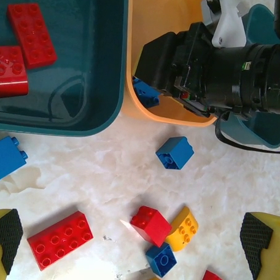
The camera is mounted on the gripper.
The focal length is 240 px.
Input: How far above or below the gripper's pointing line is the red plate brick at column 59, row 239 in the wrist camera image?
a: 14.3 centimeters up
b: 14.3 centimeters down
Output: b
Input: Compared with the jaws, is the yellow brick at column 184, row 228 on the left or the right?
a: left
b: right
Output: b
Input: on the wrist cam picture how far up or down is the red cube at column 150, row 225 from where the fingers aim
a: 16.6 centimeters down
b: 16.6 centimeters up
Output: a
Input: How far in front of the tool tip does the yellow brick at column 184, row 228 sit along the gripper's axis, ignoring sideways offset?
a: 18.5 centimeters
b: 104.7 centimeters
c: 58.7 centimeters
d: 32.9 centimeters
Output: a
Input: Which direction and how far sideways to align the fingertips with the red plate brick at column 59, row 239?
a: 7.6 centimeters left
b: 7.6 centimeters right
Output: a
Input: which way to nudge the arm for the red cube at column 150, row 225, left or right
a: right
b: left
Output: a
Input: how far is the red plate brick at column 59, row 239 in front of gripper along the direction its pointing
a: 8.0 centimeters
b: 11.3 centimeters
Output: b
